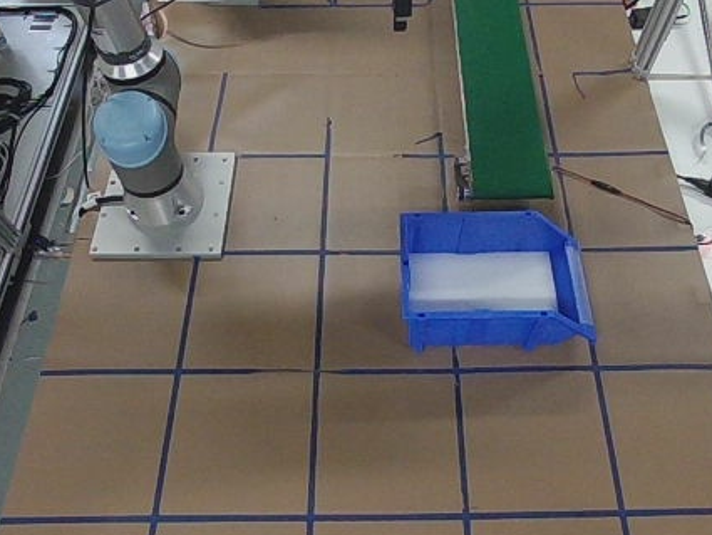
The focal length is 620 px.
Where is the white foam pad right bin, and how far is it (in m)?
(436, 280), 1.113 m
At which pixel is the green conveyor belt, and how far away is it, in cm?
(506, 151), 121.1 cm
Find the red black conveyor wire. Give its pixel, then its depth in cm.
(600, 185), 125.6 cm
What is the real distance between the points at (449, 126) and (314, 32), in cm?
44.1
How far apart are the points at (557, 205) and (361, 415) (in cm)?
57.0
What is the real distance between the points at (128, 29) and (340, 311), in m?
0.58
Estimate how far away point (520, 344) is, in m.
1.07
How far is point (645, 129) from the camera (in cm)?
132.9
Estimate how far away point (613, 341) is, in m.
1.08
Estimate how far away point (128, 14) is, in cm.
99.2
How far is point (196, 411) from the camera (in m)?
1.03
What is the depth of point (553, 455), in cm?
98.9
